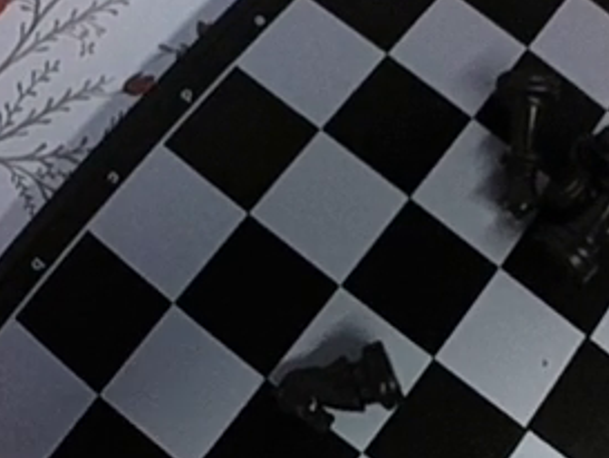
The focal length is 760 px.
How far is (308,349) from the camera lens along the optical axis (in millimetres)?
198

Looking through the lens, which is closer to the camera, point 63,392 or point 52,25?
point 63,392

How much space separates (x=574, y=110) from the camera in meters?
0.22

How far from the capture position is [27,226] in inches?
8.02

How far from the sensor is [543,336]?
20.1cm

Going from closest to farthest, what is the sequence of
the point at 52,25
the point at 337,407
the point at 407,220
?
the point at 337,407, the point at 407,220, the point at 52,25

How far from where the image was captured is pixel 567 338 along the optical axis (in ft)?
0.66

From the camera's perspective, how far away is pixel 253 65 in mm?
217

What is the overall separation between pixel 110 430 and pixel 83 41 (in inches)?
4.83

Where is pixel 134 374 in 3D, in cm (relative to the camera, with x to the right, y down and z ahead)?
(-4.5, 3.8, 19.5)

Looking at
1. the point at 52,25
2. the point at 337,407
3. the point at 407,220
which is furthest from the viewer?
the point at 52,25

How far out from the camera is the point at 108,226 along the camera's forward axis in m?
0.20

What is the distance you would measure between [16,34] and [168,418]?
0.14 m

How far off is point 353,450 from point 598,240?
87mm

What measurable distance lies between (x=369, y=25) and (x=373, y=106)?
2.6 cm

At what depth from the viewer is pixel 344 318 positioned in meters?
0.20

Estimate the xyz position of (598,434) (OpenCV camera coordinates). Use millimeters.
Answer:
(81, 57, 195)

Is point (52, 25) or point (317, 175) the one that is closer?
point (317, 175)

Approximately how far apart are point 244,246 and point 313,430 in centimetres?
5.2

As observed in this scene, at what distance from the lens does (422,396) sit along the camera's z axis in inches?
7.71

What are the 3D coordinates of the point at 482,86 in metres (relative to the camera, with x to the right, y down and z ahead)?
(0.053, -0.043, 0.219)

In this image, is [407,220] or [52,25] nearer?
[407,220]
